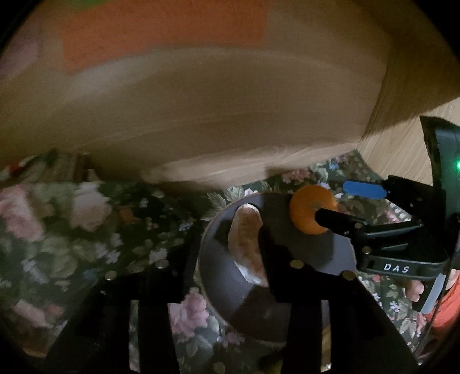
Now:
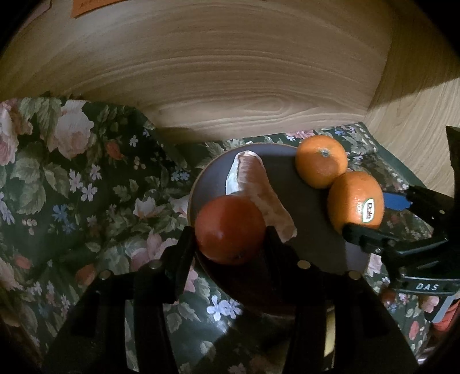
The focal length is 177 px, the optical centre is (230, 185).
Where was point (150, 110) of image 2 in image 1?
[155, 167]
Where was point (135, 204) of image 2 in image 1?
[150, 255]
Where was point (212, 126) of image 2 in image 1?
[214, 177]
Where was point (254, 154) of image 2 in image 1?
[253, 208]
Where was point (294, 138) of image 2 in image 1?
[289, 180]
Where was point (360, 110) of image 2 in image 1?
[354, 139]
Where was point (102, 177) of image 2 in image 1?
[122, 242]
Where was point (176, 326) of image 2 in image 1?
[193, 352]
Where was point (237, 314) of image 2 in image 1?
[241, 342]
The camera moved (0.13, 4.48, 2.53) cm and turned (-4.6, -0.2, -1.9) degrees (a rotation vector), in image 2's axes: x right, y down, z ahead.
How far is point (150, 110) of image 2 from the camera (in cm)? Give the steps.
In image 1: (155, 167)
Lens distortion: too large to triangulate
Depth ≈ 17.5 cm
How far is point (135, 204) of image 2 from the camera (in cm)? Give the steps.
In image 1: (150, 255)
Lens distortion: too large to triangulate
Depth ≈ 16.1 cm
